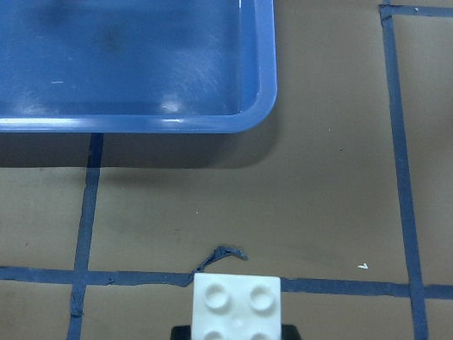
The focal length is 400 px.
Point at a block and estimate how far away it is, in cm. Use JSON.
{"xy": [235, 326], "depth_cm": 13.9}
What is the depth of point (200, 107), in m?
0.323
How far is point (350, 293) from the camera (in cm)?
28.0
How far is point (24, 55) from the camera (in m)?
0.339
